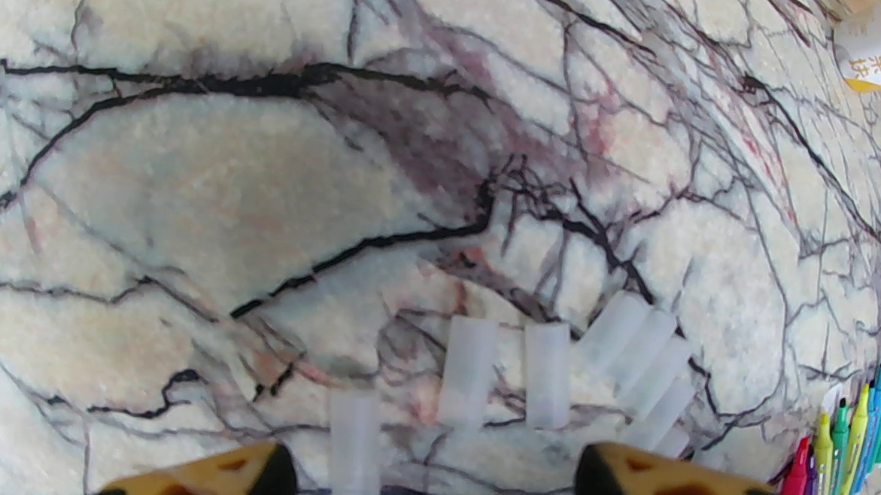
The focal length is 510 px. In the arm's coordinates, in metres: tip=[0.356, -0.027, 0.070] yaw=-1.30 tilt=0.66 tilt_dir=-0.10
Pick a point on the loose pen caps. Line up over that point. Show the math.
Loose pen caps: at (545, 375)
Where the gripper would land: (357, 393)
Offset right in the picture ≈ 0.067 m
Offset up in the picture ≈ 0.001 m
Picture right, in the arm's axes = (cos(yaw), sin(yaw)) = (cos(-1.30), sin(-1.30)) = (0.267, -0.964)
Picture up, in the arm's axes = (-sin(yaw), cos(yaw)) = (0.964, 0.267)
Move = offset right * picture right + offset up * picture up = 0.067 * (0.267, -0.964) + 0.001 * (0.964, 0.267) = (0.019, -0.064) m
New position = tip + move = (0.356, -0.027) + (0.019, -0.064) = (0.375, -0.091) m
Distance to move = sqrt(0.019^2 + (-0.064)^2) = 0.067 m
Lined up to begin with (within 0.02 m)? 0.067 >= 0.02, so no
